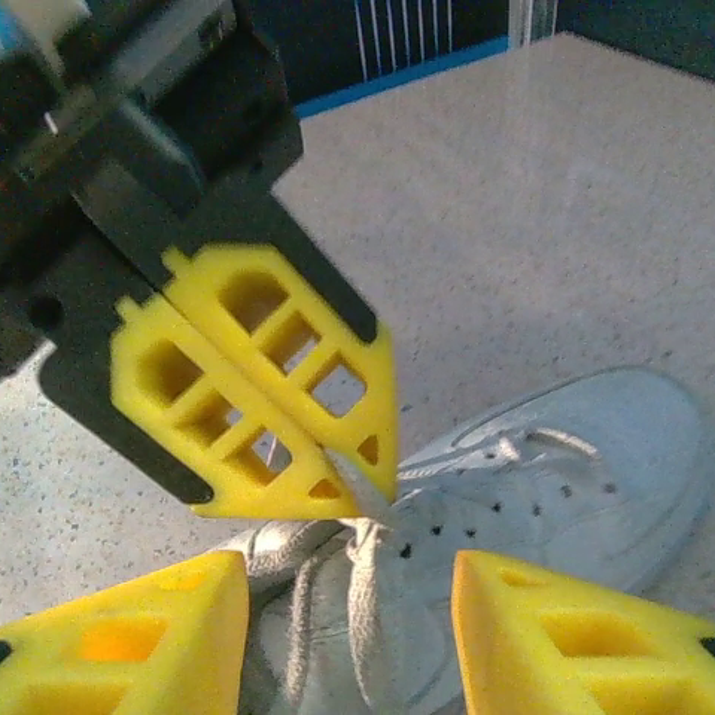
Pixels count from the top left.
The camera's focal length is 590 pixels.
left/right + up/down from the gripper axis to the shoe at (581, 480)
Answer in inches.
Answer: right 3.0, down 1.8
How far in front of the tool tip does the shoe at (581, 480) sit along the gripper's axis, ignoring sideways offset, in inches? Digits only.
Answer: 3.3
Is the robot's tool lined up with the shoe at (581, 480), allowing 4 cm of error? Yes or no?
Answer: No
